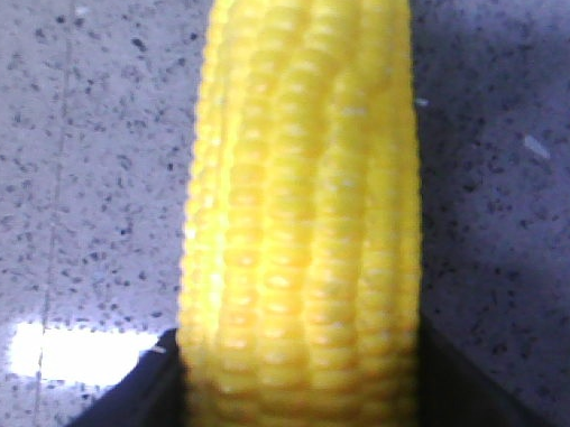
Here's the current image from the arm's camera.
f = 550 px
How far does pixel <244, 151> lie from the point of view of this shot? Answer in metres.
It's 0.095m away.
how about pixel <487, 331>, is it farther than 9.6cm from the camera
yes
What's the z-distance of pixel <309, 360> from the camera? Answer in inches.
I'd say 3.5in.
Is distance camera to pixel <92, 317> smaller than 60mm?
no
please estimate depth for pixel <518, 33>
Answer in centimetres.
Depth: 14.4cm.
